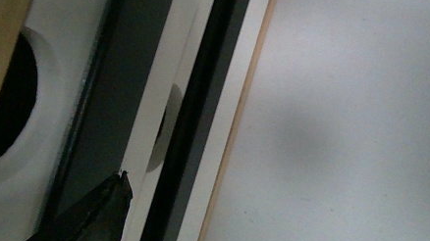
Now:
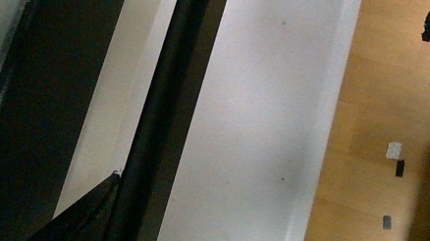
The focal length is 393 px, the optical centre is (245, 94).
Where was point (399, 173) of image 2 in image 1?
out of view
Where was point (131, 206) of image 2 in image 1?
on the gripper
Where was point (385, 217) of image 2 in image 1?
out of view
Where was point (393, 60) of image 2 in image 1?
out of view
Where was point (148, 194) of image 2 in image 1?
on the gripper
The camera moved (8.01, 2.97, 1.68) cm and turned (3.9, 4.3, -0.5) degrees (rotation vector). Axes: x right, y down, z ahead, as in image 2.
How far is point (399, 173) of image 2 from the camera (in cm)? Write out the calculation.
Match in image 1: out of view, so can't triangulate
Depth ≈ 91.2 cm
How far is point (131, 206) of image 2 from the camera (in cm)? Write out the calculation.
Match in image 1: it moves with the camera, so can't triangulate
Depth ≈ 8.7 cm
